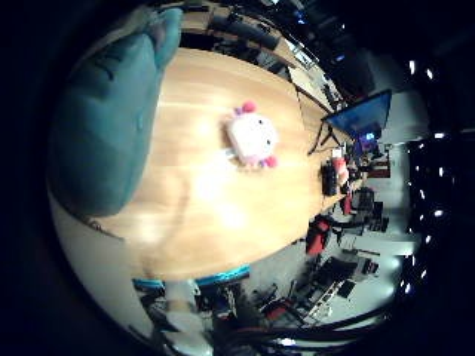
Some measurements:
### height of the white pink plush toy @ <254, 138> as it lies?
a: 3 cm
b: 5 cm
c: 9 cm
c

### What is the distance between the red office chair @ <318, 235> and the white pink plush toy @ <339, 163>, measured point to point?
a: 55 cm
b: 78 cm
b

